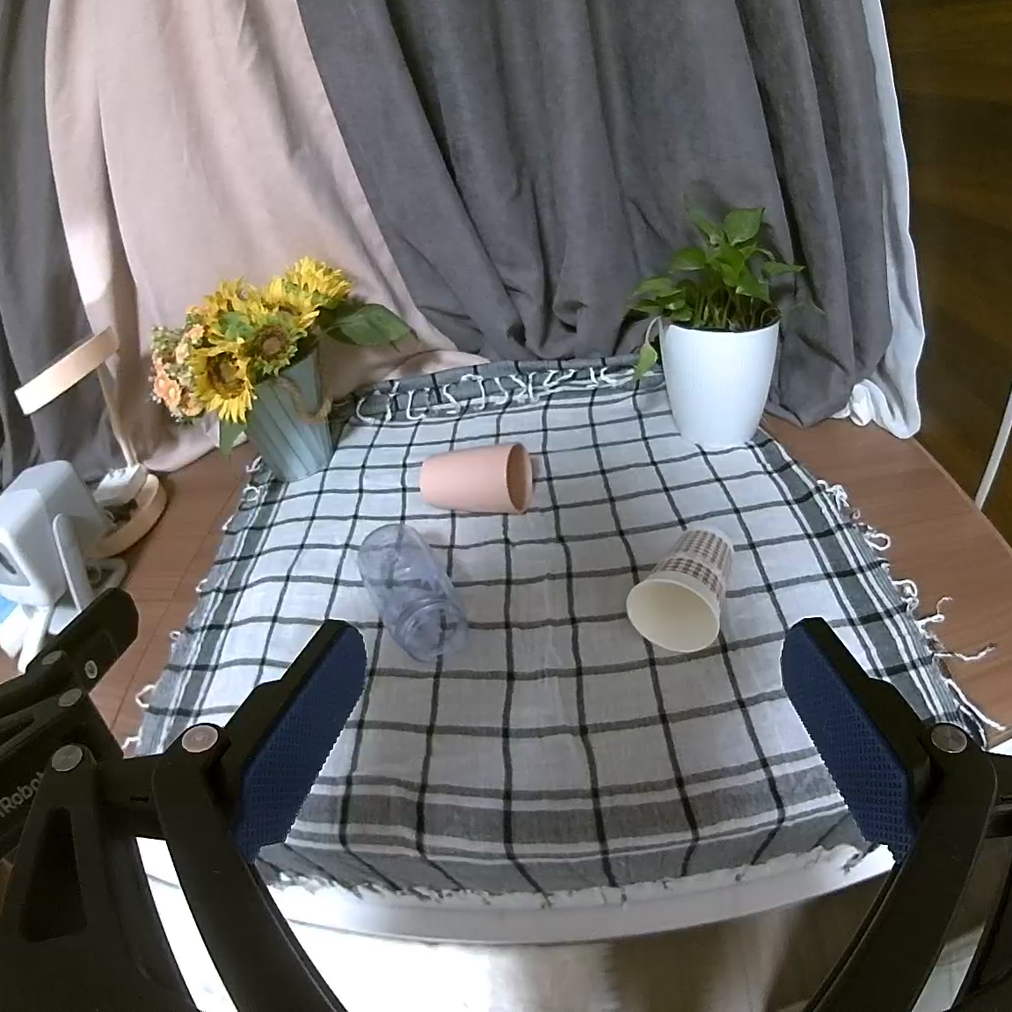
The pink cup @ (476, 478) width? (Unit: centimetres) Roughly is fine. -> About 7cm.
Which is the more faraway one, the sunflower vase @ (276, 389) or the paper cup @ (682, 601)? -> The sunflower vase is farther.
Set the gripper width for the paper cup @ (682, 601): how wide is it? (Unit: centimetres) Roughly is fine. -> 7cm, roughly.
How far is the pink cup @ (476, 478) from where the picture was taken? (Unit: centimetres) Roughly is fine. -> It's roughly 54cm from the lens.
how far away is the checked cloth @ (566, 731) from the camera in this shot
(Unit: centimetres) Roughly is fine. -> Its depth is about 36cm.
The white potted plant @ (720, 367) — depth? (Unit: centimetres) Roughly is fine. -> About 56cm from the camera.
